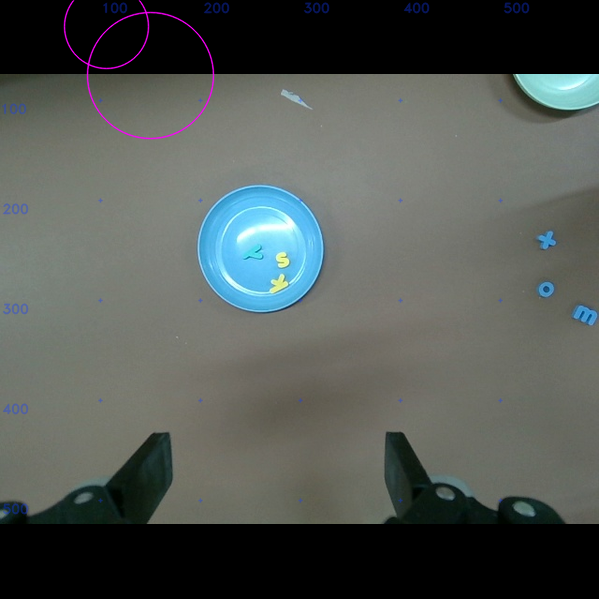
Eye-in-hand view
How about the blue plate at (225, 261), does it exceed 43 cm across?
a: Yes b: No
b
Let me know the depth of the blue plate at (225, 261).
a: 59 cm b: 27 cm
a
